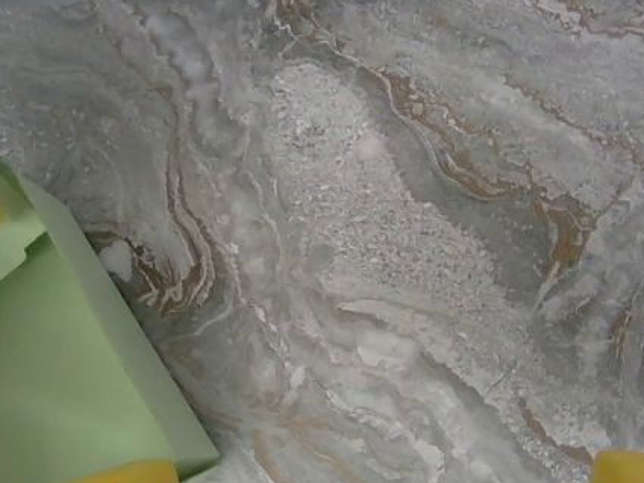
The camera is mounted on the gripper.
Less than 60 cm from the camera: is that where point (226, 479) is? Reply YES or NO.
YES
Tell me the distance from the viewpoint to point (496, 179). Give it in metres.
0.249 m
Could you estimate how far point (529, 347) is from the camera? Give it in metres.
0.221 m
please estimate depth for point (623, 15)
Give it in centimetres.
26.2 cm
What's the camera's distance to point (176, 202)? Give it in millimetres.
285 mm
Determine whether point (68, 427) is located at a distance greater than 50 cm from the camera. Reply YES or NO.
NO
